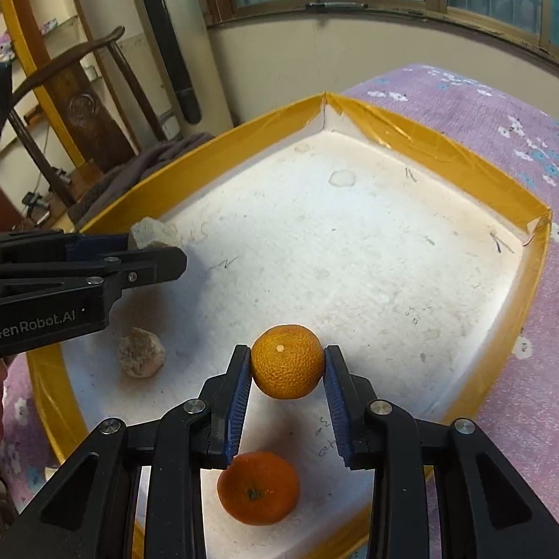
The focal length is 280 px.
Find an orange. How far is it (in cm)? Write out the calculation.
Location: (286, 356)
Edge pixels: (287, 325), (287, 399)
Size in pixels = 399 - 325 = 74 px
True size ≈ 3.0 cm
Distance from the camera = focal length · true size / size in pixels = 280 · 3.0 / 74 = 11.4 cm
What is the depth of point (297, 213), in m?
0.20
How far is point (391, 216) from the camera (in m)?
0.19
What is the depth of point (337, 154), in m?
0.23
